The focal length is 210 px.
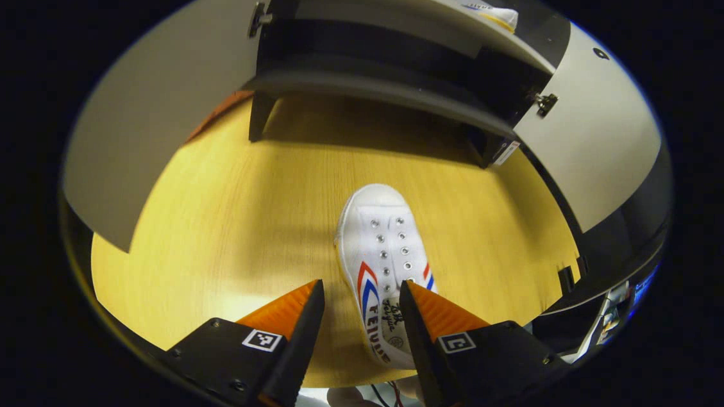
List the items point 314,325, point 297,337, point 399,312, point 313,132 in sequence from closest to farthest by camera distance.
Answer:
1. point 297,337
2. point 314,325
3. point 399,312
4. point 313,132

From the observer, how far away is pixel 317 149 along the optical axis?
0.306 meters

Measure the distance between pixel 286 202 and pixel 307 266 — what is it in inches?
3.62

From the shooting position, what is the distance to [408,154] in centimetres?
34.9

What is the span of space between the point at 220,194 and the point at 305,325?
0.218 metres

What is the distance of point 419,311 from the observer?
0.105 metres

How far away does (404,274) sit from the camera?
179 mm

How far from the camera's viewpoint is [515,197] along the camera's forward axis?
0.356 metres

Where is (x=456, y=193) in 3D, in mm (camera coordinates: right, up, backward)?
(155, 19, -311)

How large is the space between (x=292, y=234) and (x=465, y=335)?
0.194 metres

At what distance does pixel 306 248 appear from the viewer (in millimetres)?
208

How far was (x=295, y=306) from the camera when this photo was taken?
109 mm

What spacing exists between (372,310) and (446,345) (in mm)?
97

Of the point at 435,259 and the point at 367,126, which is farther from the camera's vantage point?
the point at 367,126

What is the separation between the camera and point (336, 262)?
8.13 inches

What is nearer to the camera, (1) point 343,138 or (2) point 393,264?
(2) point 393,264

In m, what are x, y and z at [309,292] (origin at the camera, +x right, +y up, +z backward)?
(-0.038, -0.072, -0.130)

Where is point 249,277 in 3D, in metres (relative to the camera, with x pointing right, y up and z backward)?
(-0.112, -0.084, -0.171)

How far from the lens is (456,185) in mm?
325

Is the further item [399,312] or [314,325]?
[399,312]

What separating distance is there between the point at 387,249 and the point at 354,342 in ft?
0.374

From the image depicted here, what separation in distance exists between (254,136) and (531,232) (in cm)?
53.6

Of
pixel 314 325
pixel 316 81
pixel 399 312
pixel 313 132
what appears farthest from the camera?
pixel 313 132
